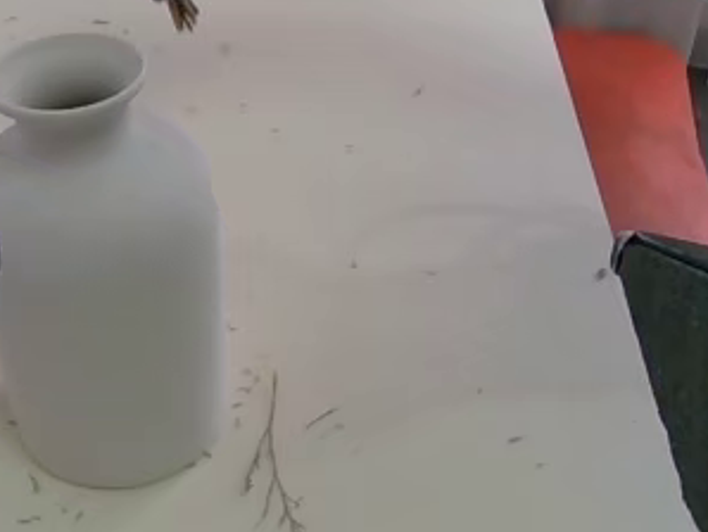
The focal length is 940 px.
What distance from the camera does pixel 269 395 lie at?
0.343 metres

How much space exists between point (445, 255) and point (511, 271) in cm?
2.8

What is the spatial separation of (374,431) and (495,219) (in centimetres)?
13.4

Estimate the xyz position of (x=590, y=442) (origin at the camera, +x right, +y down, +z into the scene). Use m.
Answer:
(0.078, 0.059, 0.334)

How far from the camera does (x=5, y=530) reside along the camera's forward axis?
0.967 feet

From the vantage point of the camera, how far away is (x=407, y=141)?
47.4 centimetres

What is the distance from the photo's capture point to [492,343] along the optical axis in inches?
14.52

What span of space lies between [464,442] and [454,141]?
19.0 centimetres

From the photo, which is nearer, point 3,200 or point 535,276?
point 3,200

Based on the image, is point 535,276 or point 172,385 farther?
point 535,276

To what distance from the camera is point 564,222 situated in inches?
16.82

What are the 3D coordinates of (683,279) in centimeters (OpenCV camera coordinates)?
(3.1, 0.1, 9.5)

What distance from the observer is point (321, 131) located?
0.480 meters

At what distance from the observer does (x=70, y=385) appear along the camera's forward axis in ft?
0.898

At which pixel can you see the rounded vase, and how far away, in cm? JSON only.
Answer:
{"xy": [93, 295], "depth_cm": 25.3}

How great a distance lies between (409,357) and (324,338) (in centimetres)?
3.3

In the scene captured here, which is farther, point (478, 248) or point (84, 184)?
point (478, 248)

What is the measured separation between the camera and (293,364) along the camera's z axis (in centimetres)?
35.5
